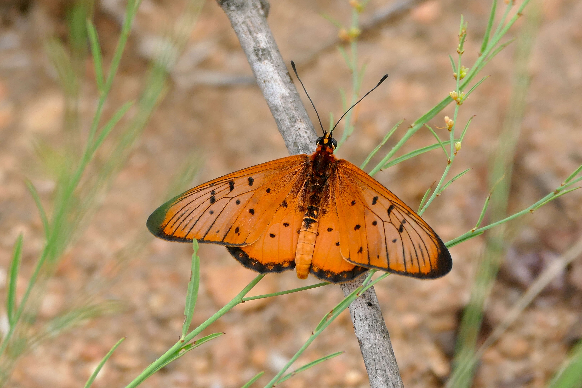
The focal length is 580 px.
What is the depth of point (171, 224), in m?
0.129
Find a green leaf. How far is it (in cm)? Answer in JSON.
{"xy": [191, 289], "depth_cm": 10.4}
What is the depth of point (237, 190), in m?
0.139
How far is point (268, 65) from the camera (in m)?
0.123
